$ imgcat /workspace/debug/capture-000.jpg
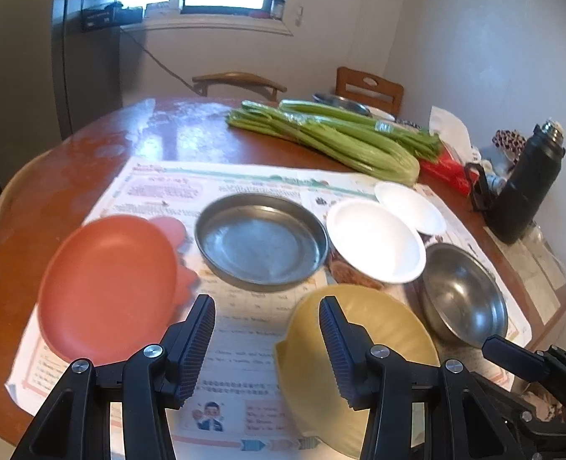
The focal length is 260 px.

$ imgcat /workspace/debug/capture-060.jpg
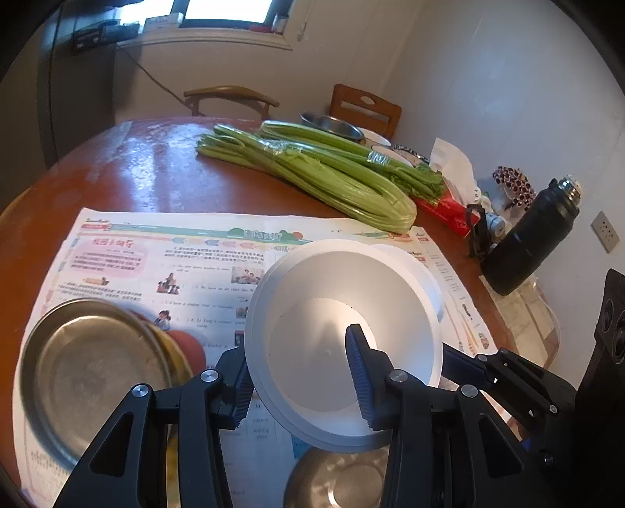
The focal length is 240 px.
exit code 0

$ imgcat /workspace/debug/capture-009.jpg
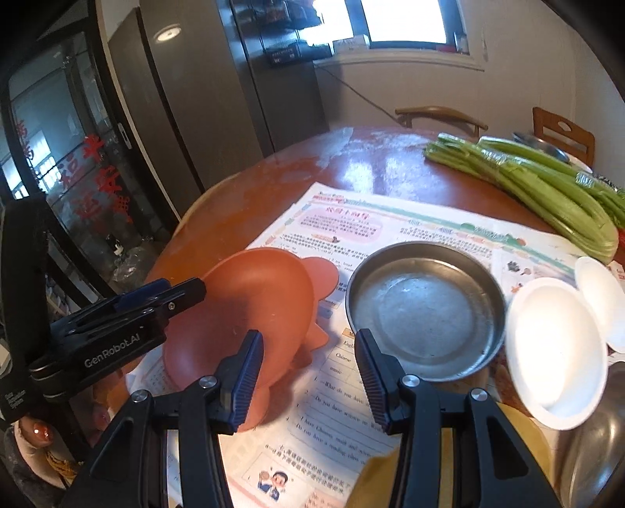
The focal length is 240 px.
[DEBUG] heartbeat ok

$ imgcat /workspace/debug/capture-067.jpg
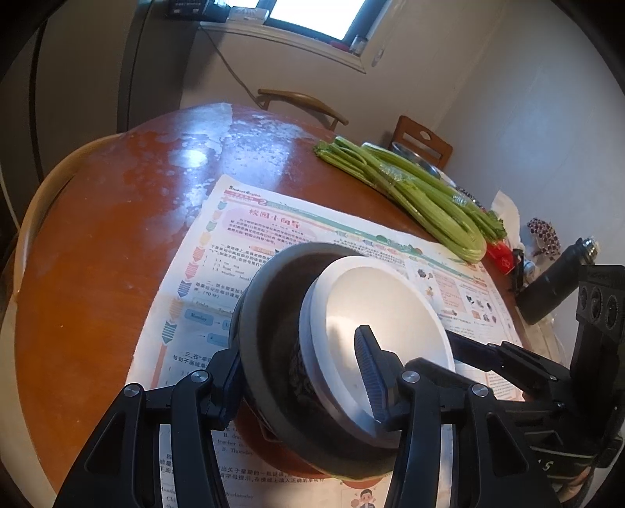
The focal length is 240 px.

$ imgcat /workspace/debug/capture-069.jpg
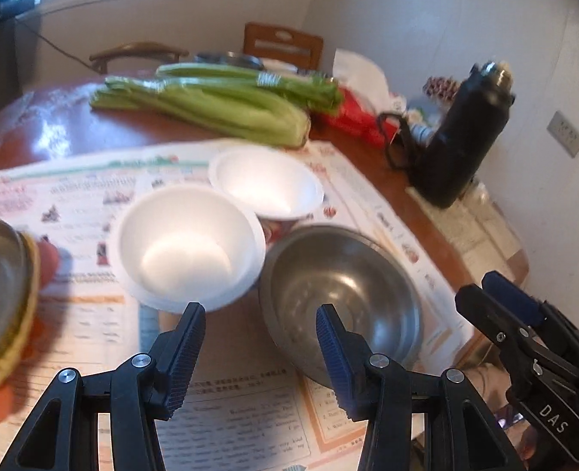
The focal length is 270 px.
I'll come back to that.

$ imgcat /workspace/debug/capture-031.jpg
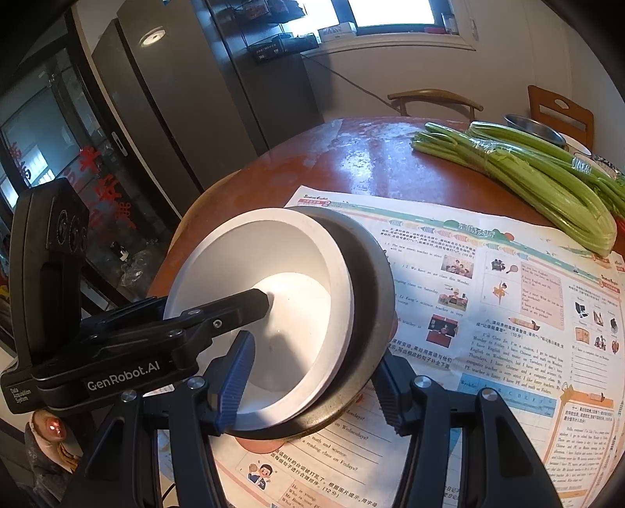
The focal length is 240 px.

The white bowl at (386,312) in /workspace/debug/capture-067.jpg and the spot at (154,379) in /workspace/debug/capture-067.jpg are 6.5 inches apart.
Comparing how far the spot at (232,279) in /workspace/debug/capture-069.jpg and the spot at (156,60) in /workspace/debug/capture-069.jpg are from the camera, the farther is the spot at (156,60) in /workspace/debug/capture-069.jpg.
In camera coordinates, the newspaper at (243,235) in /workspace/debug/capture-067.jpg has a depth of 9.5 inches.
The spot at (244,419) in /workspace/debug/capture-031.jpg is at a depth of 3.3 inches.
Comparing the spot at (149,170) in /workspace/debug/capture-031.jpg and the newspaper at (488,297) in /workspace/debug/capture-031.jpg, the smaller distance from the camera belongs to the newspaper at (488,297) in /workspace/debug/capture-031.jpg.
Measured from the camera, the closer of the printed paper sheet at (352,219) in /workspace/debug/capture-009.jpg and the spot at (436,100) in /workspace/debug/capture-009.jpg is the printed paper sheet at (352,219) in /workspace/debug/capture-009.jpg.
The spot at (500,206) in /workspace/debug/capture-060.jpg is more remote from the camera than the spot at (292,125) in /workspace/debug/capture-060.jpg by 6.5 inches.
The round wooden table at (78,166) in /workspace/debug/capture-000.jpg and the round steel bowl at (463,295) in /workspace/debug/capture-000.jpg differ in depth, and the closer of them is the round steel bowl.
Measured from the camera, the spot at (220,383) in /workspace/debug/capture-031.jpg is 3.0 inches away.
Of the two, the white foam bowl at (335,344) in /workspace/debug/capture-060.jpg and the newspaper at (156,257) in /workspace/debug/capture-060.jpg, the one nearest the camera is the white foam bowl.
